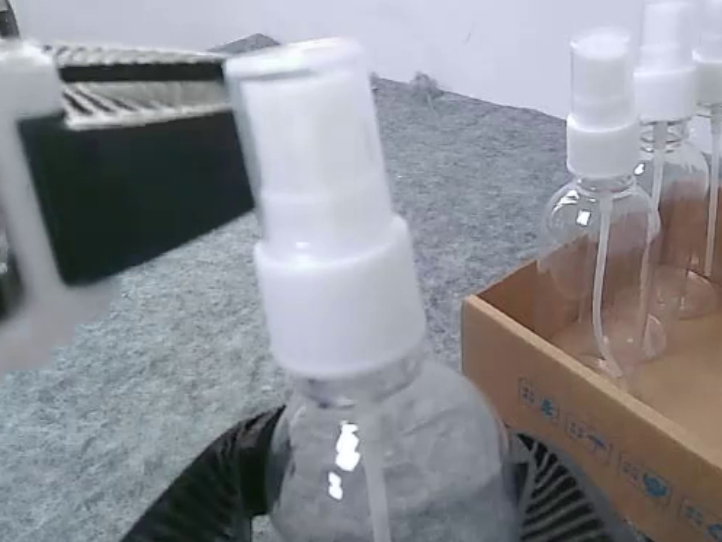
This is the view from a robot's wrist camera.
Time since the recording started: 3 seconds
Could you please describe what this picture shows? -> A clear spray bottle with a white top is between dark ribbed gripper fingers, with more such bottles in an open cardboard box on a grey surface.
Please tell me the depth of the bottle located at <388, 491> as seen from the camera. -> 0.101 metres.
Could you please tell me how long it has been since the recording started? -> 3 seconds
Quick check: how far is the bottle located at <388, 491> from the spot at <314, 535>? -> 0.016 metres.
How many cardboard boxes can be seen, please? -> One cardboard box
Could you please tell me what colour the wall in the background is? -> The wall is white.
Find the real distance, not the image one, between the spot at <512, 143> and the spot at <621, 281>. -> 0.268 metres.
